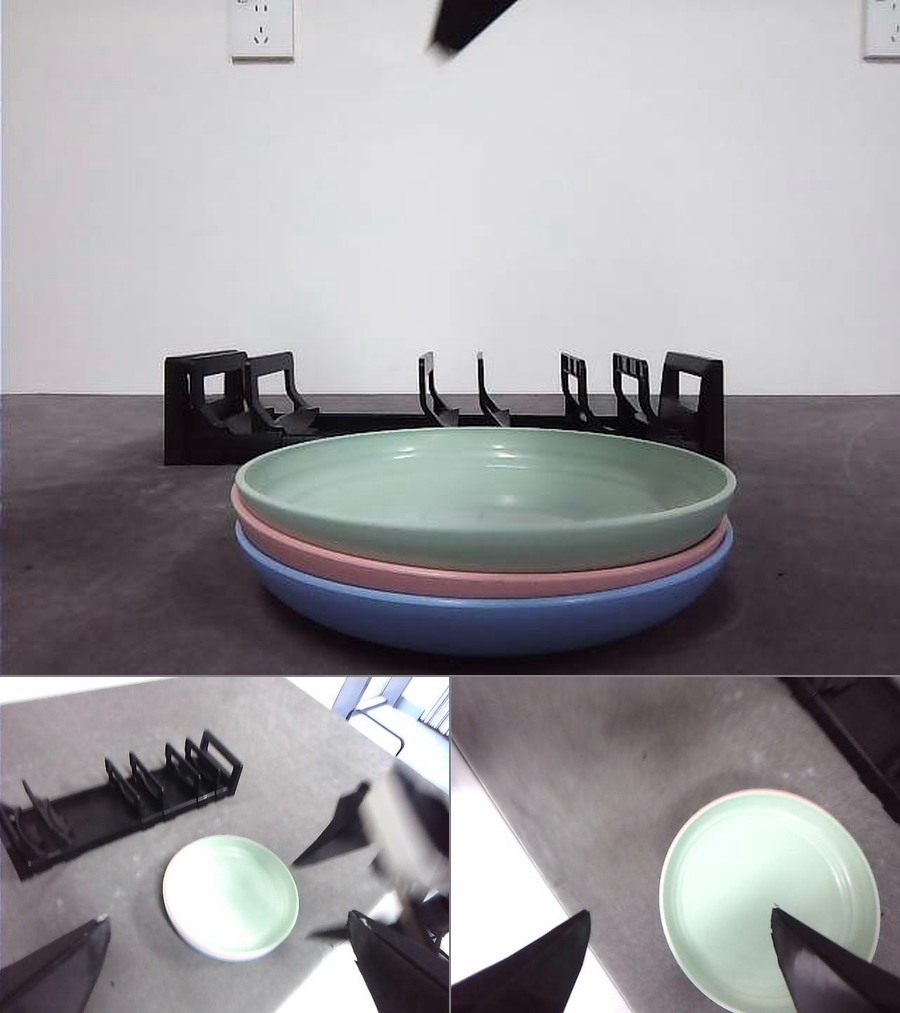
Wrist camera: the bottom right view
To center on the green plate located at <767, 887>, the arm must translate right.
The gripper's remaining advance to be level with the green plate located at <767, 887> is 17.4 centimetres.
